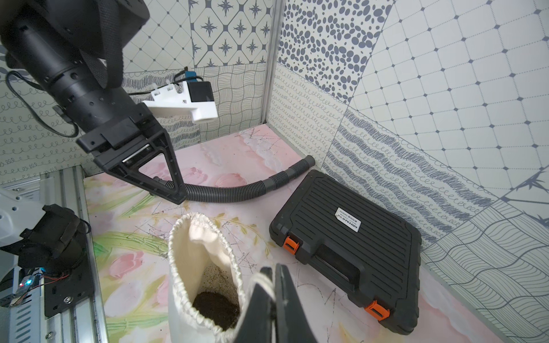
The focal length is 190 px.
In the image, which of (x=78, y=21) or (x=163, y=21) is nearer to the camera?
(x=78, y=21)

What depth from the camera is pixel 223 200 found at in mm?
584

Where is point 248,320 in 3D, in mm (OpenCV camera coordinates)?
(-8, 47, 63)

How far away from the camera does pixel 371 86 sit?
558mm

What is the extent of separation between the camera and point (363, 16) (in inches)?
20.44

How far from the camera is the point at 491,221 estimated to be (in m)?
0.445

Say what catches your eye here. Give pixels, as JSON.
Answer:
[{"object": "little dark soil", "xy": [215, 306]}]

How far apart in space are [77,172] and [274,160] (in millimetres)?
645

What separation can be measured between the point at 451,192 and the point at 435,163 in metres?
0.079

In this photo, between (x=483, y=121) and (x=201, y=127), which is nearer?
(x=483, y=121)

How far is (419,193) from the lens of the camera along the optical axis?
546 millimetres

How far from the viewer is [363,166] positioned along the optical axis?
0.654 meters

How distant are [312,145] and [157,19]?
0.631 metres

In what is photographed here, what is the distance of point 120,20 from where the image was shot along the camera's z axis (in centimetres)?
16.7

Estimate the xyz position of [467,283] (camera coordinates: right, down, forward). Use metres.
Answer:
(0.534, 0.296, 0.525)

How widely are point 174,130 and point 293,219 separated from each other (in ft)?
1.822

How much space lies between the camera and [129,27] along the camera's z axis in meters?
0.178

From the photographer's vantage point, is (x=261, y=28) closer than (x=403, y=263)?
No
